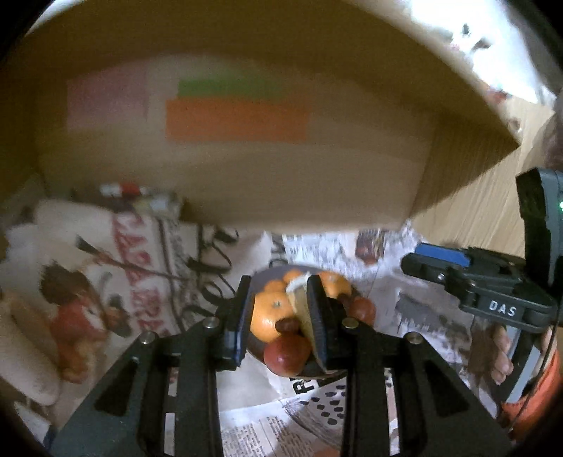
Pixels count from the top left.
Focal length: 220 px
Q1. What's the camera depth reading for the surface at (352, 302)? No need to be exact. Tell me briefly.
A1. Roughly 26 cm from the viewpoint.

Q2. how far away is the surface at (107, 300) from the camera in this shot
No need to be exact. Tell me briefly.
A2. 19 cm, roughly.

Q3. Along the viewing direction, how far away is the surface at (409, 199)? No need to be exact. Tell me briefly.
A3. It's 45 cm away.

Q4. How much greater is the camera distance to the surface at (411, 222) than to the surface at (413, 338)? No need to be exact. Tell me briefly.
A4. Approximately 40 cm.

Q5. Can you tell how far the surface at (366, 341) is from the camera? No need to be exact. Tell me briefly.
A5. 7 cm from the camera.

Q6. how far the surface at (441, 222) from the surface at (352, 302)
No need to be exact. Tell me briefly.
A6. Approximately 30 cm.

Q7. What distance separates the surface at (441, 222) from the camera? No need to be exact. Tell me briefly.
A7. The surface at (441, 222) sits about 38 cm away.

